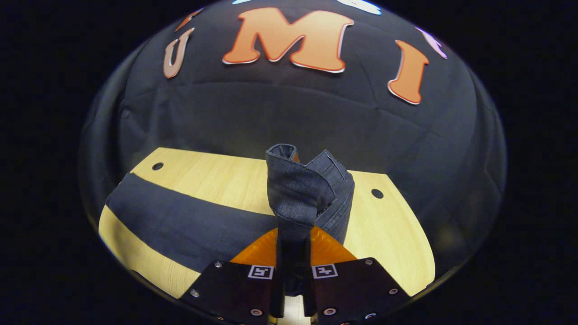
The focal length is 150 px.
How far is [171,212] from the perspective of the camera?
0.756 ft

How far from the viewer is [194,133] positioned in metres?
0.46

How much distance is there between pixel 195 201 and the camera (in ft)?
0.93

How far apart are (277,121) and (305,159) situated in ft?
0.64

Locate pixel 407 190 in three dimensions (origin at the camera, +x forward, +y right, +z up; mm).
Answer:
(584, 634, -152)

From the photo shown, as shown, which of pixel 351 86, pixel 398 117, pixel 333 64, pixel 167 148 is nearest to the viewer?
pixel 333 64

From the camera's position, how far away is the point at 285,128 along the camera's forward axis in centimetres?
46.5

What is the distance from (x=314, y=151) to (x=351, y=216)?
0.983 feet

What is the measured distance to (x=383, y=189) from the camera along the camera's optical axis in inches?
17.13

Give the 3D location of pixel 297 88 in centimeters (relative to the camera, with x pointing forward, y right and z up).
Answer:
(37.2, 2.3, 26.2)

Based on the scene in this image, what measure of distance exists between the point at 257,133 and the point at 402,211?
57.0 cm

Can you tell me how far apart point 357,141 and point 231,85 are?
0.49 m

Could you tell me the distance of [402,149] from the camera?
0.51m

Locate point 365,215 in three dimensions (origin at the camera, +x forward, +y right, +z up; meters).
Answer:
(0.327, 0.199, -0.148)

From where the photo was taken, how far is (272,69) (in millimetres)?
329

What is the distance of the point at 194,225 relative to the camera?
0.22 metres

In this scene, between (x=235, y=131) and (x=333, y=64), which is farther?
(x=235, y=131)

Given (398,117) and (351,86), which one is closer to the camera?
(351,86)

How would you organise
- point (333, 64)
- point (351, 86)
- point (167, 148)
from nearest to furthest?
point (333, 64) < point (351, 86) < point (167, 148)

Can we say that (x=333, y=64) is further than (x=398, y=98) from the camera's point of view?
No

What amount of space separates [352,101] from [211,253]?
0.57m

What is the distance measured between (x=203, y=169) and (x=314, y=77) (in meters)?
0.47

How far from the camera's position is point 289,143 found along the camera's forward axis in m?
0.50
